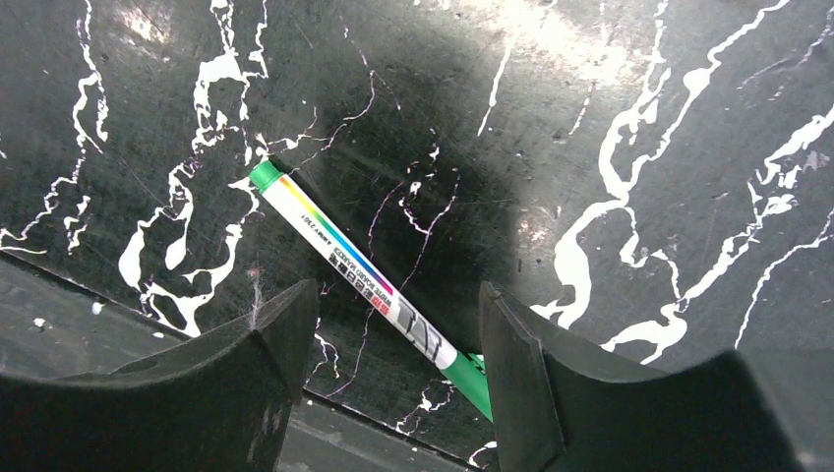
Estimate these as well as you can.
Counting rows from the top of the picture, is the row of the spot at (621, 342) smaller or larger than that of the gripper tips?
The row number is larger for the spot at (621, 342).
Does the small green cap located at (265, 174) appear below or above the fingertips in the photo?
The small green cap located at (265, 174) appears above the fingertips in the photo.
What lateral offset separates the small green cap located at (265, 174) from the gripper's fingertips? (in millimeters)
43 mm to the left, more or less.
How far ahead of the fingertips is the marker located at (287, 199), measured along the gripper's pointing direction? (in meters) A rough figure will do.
Close to 0.02 m.
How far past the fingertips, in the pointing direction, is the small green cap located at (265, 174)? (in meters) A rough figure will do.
The small green cap located at (265, 174): 0.03 m.
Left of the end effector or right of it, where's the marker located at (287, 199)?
Pretty sure it's left.
